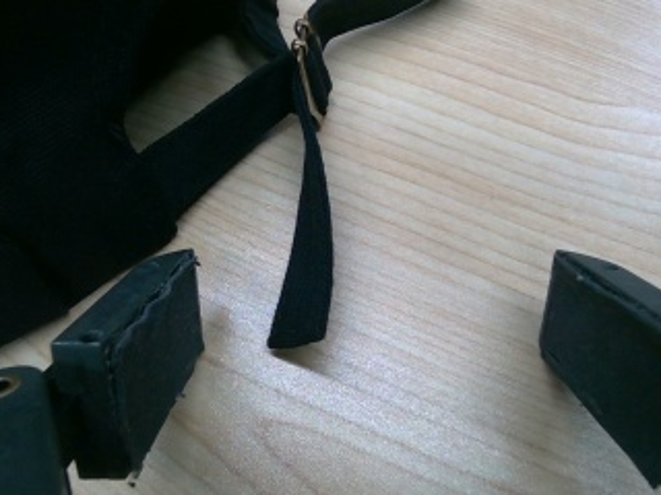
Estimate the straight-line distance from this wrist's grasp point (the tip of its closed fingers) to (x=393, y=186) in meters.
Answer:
0.03

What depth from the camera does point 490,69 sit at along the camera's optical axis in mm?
146

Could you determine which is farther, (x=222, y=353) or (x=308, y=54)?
(x=308, y=54)

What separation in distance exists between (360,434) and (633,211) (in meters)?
0.09

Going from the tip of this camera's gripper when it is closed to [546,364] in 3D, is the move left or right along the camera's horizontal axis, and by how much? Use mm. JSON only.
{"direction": "right", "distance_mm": 39}

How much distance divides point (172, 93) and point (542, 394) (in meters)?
0.13

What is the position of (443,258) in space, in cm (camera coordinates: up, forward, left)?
(-0.3, 11.3, -2.8)

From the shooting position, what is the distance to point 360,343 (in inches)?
4.02

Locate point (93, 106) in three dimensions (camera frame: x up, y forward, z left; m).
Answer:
(0.028, 0.089, 0.047)

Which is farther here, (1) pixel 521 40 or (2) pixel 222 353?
(1) pixel 521 40

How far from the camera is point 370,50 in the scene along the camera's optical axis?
0.15 m

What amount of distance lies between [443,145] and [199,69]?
8.2 cm

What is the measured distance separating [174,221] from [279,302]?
0.04m

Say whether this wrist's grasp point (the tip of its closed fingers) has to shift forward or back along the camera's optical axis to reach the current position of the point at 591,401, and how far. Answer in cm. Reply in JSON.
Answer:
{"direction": "back", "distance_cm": 3.6}

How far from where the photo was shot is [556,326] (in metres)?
0.08

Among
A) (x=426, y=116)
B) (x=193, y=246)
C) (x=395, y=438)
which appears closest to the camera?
(x=395, y=438)

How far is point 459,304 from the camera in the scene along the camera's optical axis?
107 millimetres

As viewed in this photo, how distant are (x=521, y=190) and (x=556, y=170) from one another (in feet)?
0.04

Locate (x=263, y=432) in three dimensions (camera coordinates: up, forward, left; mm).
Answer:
(-39, 93, 14)

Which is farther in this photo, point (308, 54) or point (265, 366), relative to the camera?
point (308, 54)

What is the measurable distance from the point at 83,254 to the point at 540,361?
0.10 metres

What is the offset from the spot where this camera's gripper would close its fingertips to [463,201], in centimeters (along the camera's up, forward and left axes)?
(2.1, 0.9, -2.7)

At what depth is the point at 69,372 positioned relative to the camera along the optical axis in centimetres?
6.0

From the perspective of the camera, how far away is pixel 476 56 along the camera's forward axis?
0.15 m

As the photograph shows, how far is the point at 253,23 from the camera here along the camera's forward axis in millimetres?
143

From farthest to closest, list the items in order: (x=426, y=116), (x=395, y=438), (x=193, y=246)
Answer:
(x=426, y=116)
(x=193, y=246)
(x=395, y=438)

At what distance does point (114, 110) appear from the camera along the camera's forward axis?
0.09m
